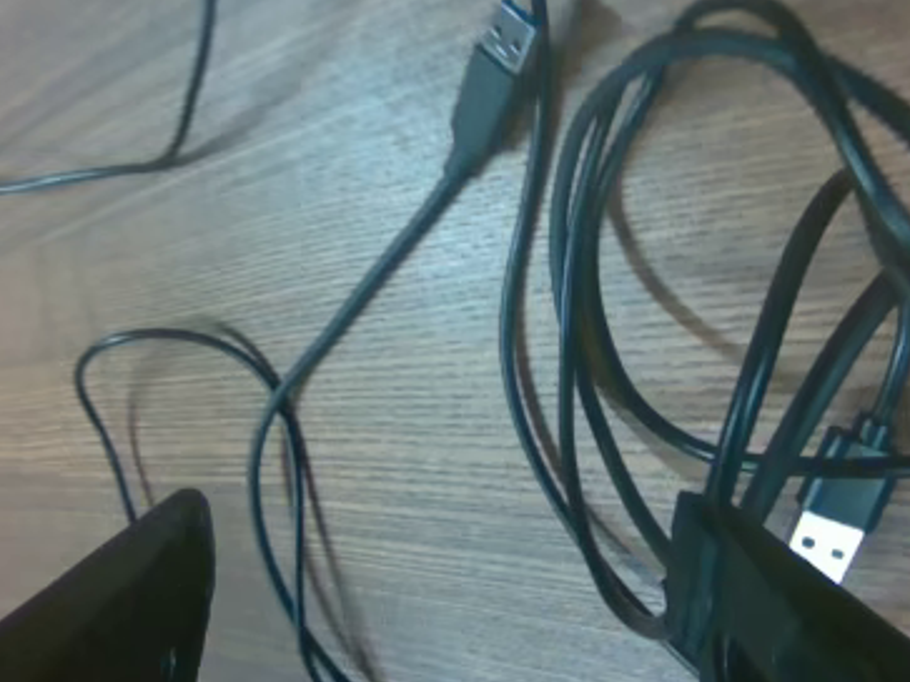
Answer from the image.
Q1. Is the gripper currently to the right of the USB plug @ (x=831, y=535), so that it must move left?
A1. nope

Q2. From the tips of the fingers, how far forward along the approach axis is the USB plug @ (x=831, y=535)? A rough figure will do. Tell me briefly.
A2. Around 5 cm forward.

Q3. My hand camera: how far up or down to the USB plug @ (x=831, y=535) from my aim? A rough figure will do. Tell me briefly.
A3. A correction of 5 cm down.

